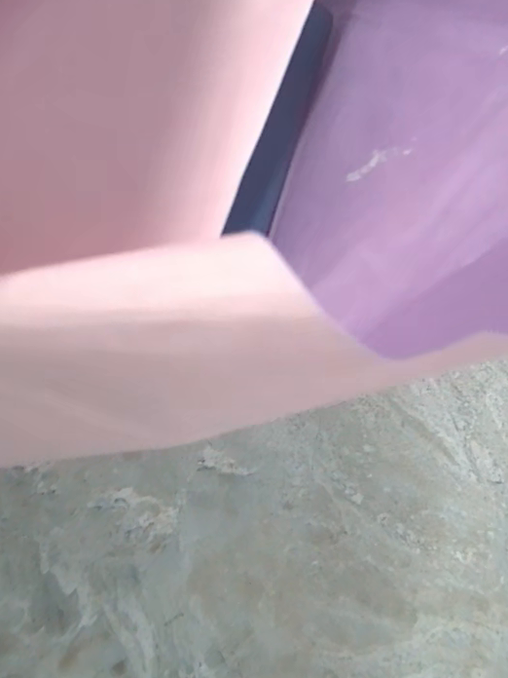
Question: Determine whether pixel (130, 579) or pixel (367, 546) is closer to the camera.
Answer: Pixel (130, 579) is closer.

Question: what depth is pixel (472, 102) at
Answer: It's roughly 12.3 centimetres from the lens.

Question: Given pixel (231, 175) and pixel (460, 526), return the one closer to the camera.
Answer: Pixel (231, 175) is the nearer one.

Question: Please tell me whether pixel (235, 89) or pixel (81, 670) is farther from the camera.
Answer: The more distant is pixel (81, 670).

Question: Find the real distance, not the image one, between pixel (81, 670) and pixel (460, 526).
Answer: ~18.5 centimetres

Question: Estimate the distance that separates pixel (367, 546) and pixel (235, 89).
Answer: About 23.4 centimetres, straight-line.

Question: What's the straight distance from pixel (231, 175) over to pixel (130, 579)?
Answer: Close to 17.4 centimetres.

